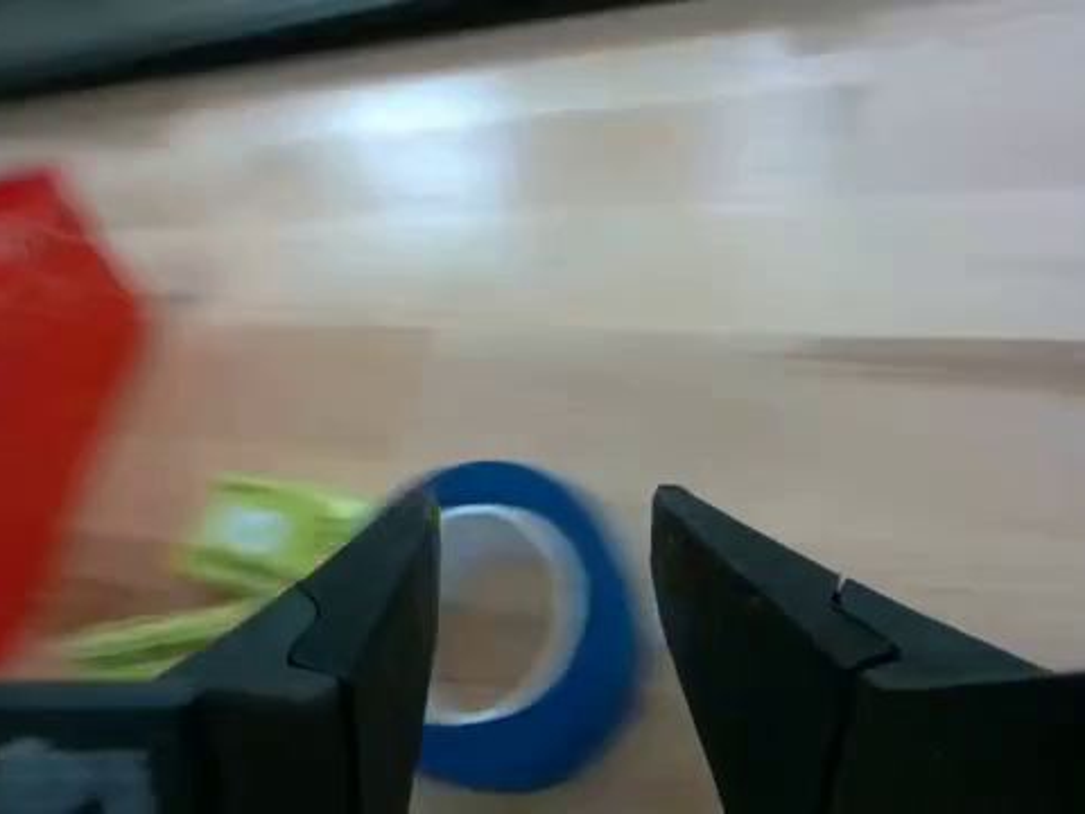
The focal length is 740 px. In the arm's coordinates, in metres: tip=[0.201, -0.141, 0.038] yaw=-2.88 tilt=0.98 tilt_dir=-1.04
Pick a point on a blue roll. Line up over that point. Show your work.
Blue roll: at (507, 622)
Spot straight below the gripper: (631, 616)
Error right in the picture ≈ -0.027 m
Error up in the picture ≈ 0.002 m
Picture right, in the arm's axes = (cos(yaw), sin(yaw)) = (cos(-2.88), sin(-2.88)) = (-0.966, -0.259)
Picture up, in the arm's axes = (-sin(yaw), cos(yaw)) = (0.259, -0.966)
Move = error right · picture right + error up · picture up = -0.027 · (-0.966, -0.259) + 0.002 · (0.259, -0.966) = (0.027, 0.005) m
Target = tip + move = (0.201, -0.141) + (0.027, 0.005) = (0.228, -0.136) m
Length of the move = √(0.027² + 0.005²) = 0.027 m
Lined up already (within 0.02 m)? 0.027 ≥ 0.02, so no
